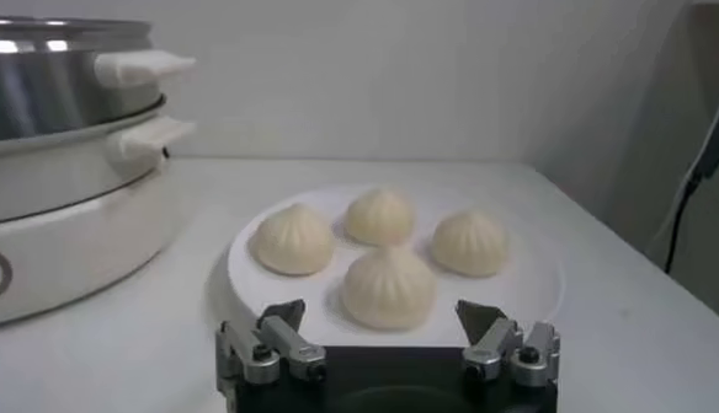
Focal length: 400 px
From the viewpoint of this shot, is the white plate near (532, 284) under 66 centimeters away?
Yes
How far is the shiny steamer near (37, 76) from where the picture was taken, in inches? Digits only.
10.9
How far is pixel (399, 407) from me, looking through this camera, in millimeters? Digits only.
127
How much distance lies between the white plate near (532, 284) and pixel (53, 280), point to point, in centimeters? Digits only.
40.2
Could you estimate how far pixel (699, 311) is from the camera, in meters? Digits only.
0.363
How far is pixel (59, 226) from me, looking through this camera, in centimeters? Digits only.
31.5
